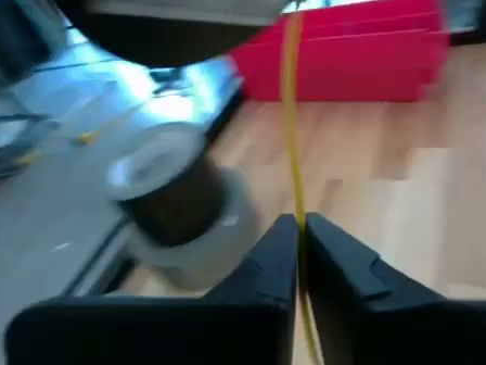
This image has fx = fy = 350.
To grasp the black spool at (165, 180), the gripper must open about 3.5 inches.
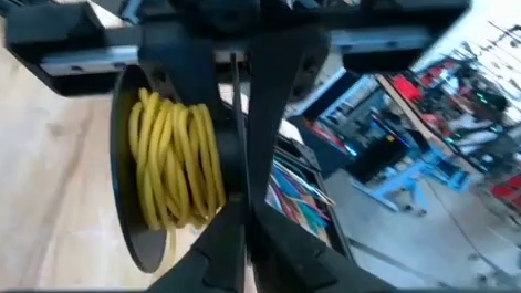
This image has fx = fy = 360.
To grasp the yellow coil, the gripper must open about 1.1 inches.
